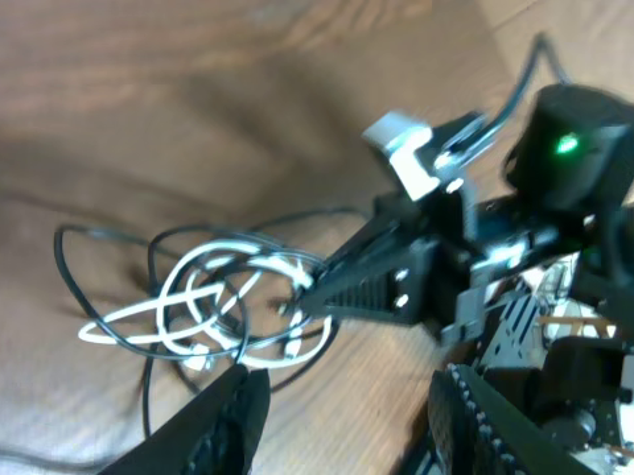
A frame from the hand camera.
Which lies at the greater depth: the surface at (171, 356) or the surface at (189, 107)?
surface at (189, 107)

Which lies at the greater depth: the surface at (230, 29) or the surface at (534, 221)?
surface at (230, 29)

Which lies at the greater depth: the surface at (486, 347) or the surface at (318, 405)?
surface at (486, 347)

